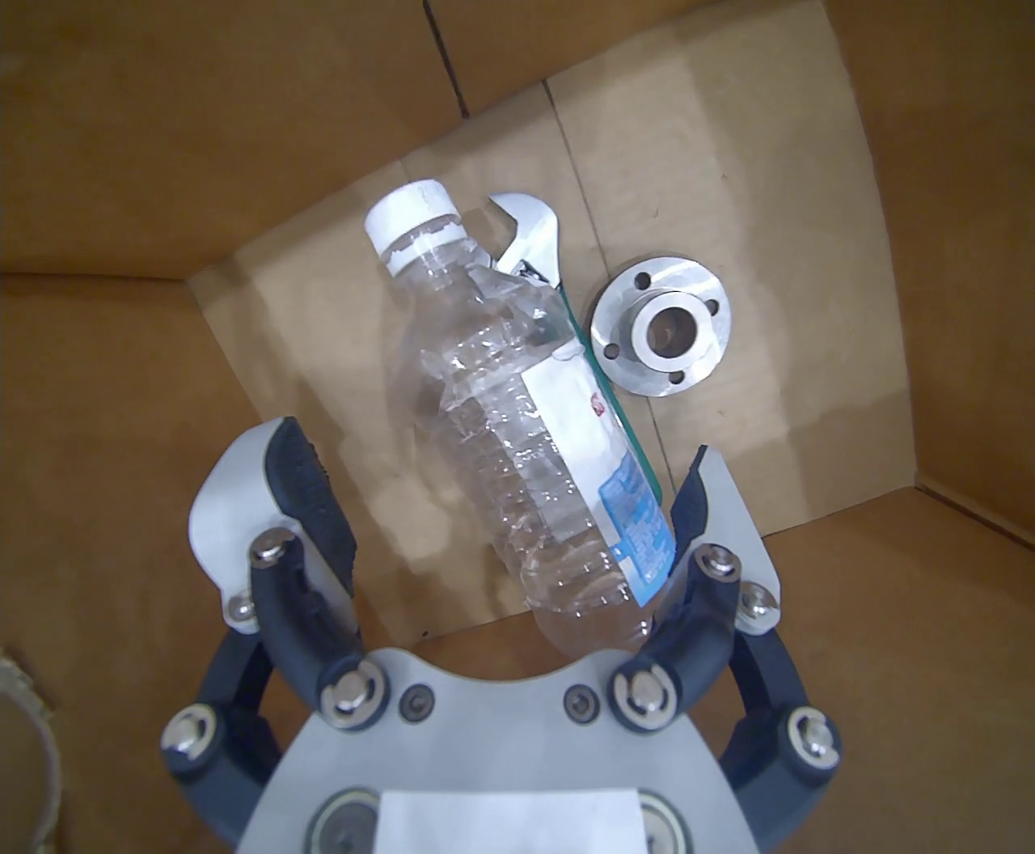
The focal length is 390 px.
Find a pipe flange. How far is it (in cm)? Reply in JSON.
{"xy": [659, 327], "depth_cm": 16.3}
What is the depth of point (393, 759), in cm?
5.2
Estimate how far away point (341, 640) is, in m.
0.071
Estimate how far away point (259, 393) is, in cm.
18.6
